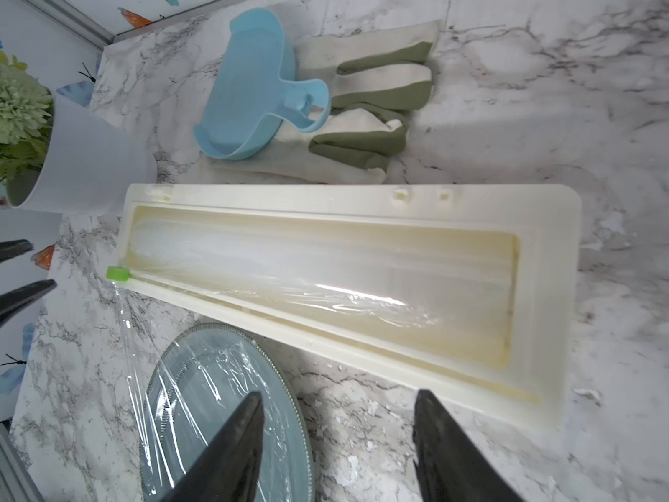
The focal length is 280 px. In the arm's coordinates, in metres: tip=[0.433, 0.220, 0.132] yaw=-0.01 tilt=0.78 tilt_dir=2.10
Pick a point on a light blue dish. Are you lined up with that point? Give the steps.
Light blue dish: pixel (258, 95)
Spot straight below the gripper: (377, 377)
Gap right in the picture: about -0.142 m
Gap up in the picture: about 0.232 m
Picture right, in the arm's axes = (cos(yaw), sin(yaw)) = (cos(-0.01), sin(-0.01)) = (1.000, -0.010)
Picture up, in the arm's axes = (-sin(yaw), cos(yaw)) = (0.010, 1.000)
Move = gap right * picture right + gap up * picture up = -0.142 * (1.000, -0.010) + 0.232 * (0.010, 1.000) = (-0.140, 0.233) m
Goal = tip + move = (0.433, 0.220) + (-0.140, 0.233) = (0.293, 0.453) m
Distance to move = sqrt((-0.140)^2 + 0.233^2) = 0.272 m
Lined up (within 0.02 m)? 0.272 >= 0.02, so no
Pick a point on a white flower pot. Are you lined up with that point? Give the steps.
White flower pot: pixel (96, 159)
Spot straight below the gripper: (377, 377)
Gap right in the picture: about -0.321 m
Gap up in the picture: about 0.178 m
Picture right, in the arm's axes = (cos(yaw), sin(yaw)) = (cos(-0.01), sin(-0.01)) = (1.000, -0.010)
Picture up, in the arm's axes = (-sin(yaw), cos(yaw)) = (0.010, 1.000)
Move = gap right * picture right + gap up * picture up = -0.321 * (1.000, -0.010) + 0.178 * (0.010, 1.000) = (-0.319, 0.181) m
Goal = tip + move = (0.433, 0.220) + (-0.319, 0.181) = (0.114, 0.401) m
Distance to move = sqrt((-0.319)^2 + 0.181^2) = 0.367 m
Lined up (within 0.02 m)? 0.367 >= 0.02, so no
